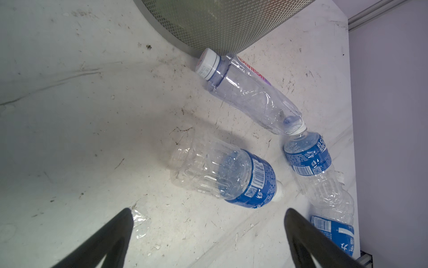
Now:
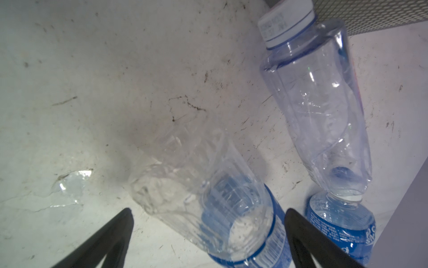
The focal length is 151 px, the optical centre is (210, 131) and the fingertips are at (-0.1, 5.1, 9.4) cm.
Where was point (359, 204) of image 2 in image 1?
[307, 132]
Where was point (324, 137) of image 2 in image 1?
[260, 106]
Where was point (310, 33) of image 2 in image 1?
[222, 65]
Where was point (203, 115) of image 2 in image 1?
[191, 131]
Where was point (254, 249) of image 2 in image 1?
[249, 178]
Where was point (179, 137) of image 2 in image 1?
[184, 149]
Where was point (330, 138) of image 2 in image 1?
[262, 105]
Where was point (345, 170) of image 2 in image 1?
[289, 117]
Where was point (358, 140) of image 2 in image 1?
[276, 98]
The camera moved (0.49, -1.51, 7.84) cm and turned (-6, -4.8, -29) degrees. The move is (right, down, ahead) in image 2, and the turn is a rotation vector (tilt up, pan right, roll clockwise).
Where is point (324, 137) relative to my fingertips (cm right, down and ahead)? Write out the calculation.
In image 1: (260, 106)
Lens distortion: small
Corrected for the turn = (260, 106) rotated by (6, 4.8, 29) degrees = (285, 121)
Disparity in x = 285 - 324 = -39 px
Pixels from centre = 285 - 210 = 75 px
Depth = (focal length * move right - pixels from centre * move ahead) / disparity = (151 * 0.49 - 75 * 7.84) / (-39) = (73.99 - 588) / (-39) = -514.01 / (-39) = 13.2 cm
Right of the camera = (x - centre x) * depth / focal length = (324 - 210) * 13.2 / 151 = 10.0 cm
Down from the camera = (y - centre y) * depth / focal length = (137 - 131) * 13.2 / 151 = 0.5 cm
From the fingertips = (right, down, depth) - fingertips = (10.0, 0.5, 13.2) - (-0.1, 5.1, 9.4) = (10.1, -4.6, 3.8) cm
Would the fingertips close on that exact spot? no
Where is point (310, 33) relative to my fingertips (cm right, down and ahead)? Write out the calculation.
In image 1: (222, 65)
Lens distortion: small, but non-square pixels can throw off triangulation
Depth by eye ~ 9.3 cm
Right of the camera ~ 6.2 cm
Down from the camera ~ -5.7 cm
From the fingertips = (right, down, depth) - fingertips = (6.2, -5.7, 9.3) - (-0.1, 5.1, 9.4) = (6.3, -10.8, -0.1) cm
Would the fingertips close on that exact spot? no
